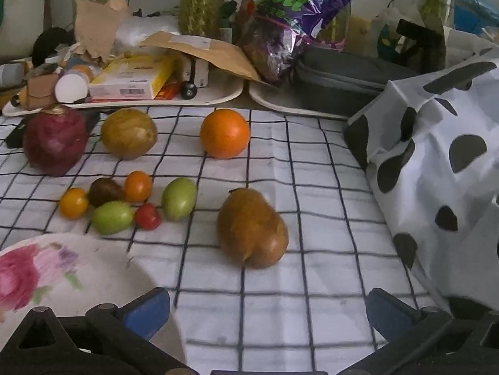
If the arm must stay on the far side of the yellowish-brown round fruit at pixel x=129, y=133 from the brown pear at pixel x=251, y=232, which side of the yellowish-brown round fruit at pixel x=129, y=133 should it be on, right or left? Left.
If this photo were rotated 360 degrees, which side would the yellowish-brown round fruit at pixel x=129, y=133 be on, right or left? Left.
